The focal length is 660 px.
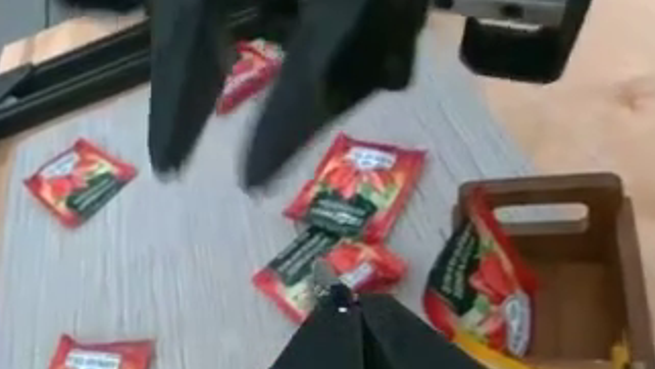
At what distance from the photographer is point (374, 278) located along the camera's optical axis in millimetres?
353

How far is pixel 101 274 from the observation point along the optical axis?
1.398ft

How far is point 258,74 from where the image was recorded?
521mm

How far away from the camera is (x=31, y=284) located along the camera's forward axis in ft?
1.432

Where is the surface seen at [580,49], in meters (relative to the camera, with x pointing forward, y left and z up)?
(0.445, -0.165, 0.088)

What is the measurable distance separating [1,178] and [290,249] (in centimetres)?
28.9

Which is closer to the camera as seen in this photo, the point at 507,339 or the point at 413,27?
the point at 413,27

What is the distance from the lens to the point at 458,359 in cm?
7.9

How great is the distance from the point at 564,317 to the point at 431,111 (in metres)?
0.175

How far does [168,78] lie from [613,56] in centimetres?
34.2

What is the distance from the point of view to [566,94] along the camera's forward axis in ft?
1.381

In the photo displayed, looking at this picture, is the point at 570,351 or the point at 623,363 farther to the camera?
the point at 570,351

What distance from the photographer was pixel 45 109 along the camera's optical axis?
1.859ft

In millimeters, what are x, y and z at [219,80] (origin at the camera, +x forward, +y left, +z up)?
(215, 36, 34)

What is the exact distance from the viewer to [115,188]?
47.9 cm

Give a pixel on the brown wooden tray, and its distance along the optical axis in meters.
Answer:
(551,196), 0.308 meters

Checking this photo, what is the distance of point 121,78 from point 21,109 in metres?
0.094
